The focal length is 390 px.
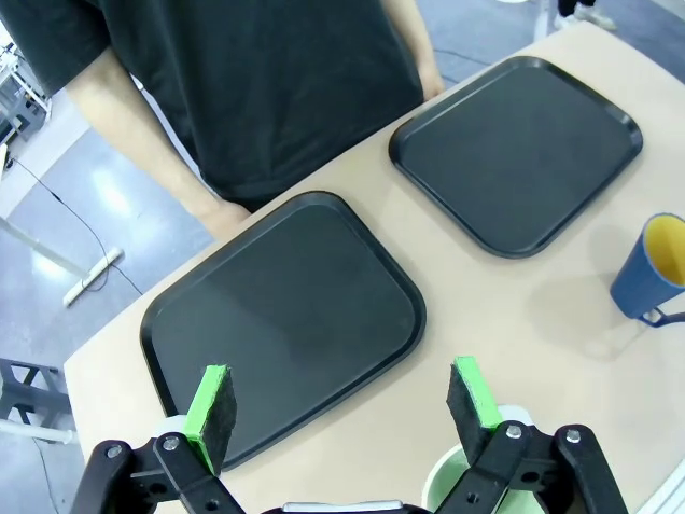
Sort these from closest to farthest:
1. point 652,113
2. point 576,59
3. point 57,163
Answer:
point 652,113 → point 576,59 → point 57,163

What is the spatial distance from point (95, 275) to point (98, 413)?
1.634 m

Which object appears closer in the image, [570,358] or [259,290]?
[570,358]

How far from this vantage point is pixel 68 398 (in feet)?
4.736

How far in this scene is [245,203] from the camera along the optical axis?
24.77 inches

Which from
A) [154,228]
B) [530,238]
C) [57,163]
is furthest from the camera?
[57,163]

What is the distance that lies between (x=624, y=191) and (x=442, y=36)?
76.36 inches

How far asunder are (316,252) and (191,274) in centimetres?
18.1

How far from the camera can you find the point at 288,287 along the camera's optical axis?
0.479m

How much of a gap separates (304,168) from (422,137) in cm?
18.3

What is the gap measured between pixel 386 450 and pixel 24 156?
14.001 ft

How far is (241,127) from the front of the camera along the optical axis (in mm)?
490

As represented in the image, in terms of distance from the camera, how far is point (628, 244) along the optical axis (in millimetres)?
391

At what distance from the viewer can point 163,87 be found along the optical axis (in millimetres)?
433

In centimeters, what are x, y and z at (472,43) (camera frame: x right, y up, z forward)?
(71.8, 118.4, 185.9)

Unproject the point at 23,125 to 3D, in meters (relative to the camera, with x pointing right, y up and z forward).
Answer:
(-3.540, 1.477, 3.096)

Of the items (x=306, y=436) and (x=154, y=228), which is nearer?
(x=306, y=436)

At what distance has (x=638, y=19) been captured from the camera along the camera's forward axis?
66.84 inches

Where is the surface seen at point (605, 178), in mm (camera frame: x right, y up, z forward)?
(352, 106, 432)

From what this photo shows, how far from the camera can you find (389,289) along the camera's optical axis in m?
0.445

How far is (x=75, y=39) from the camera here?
32.6 cm

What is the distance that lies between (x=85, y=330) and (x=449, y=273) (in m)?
1.949

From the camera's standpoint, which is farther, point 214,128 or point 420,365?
point 214,128
